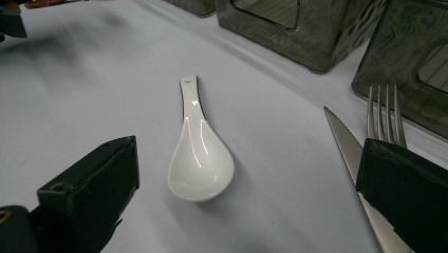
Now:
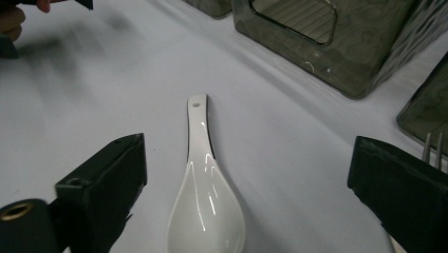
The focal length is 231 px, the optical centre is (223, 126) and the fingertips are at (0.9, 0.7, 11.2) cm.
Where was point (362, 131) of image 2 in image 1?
[326, 96]
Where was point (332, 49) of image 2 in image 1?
[298, 32]
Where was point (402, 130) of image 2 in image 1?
[356, 93]
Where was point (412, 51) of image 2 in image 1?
[361, 35]
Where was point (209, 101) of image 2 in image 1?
[199, 81]
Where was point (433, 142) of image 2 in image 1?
[374, 97]
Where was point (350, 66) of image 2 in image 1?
[313, 46]
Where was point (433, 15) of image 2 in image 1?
[371, 4]
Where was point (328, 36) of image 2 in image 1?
[293, 21]
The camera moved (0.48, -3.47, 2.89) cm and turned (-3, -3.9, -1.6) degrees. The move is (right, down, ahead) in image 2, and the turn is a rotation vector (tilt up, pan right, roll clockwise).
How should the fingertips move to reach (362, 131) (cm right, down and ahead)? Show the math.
Same point in image 1: (326, 96)
Lens distortion: small
Corrected for the turn = (326, 96) rotated by (3, 3.9, 1.6) degrees = (347, 86)
Disparity in y = 86 - 131 = -45 px
Pixels from centre = 86 - 126 = -40 px
Depth = (focal length * move down - pixels from centre * move ahead) / disparity = (231 * (-3.47) - (-40) * 2.89) / (-45) = (-801.57 - (-115.6)) / (-45) = -685.97 / (-45) = 15.2 cm
Right of the camera: about 9.3 cm
Down from the camera: about 0.3 cm
From the fingertips = (right, down, depth) - fingertips = (9.3, 0.3, 15.2) - (0.9, 0.7, 11.2) = (8.4, -0.4, 4.0) cm
Would the fingertips close on that exact spot? no
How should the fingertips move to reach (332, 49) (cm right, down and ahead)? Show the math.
Same point in image 1: (298, 32)
Lens distortion: small
Corrected for the turn = (298, 32) rotated by (3, 3.9, 1.6) degrees = (321, 17)
Disparity in y = 17 - 49 = -32 px
Pixels from centre = 17 - 126 = -109 px
Depth = (focal length * move down - pixels from centre * move ahead) / disparity = (231 * (-3.47) - (-109) * 2.89) / (-32) = (-801.57 - (-315.01)) / (-32) = -486.56 / (-32) = 15.2 cm
Right of the camera = (x - centre x) * depth / focal length = (332 - 223) * 15.2 / 231 = 7.2 cm
Down from the camera = (y - centre y) * depth / focal length = (49 - 126) * 15.2 / 231 = -5.1 cm
From the fingertips = (right, down, depth) - fingertips = (7.2, -5.1, 15.2) - (0.9, 0.7, 11.2) = (6.3, -5.8, 4.0) cm
Would the fingertips close on that exact spot? no
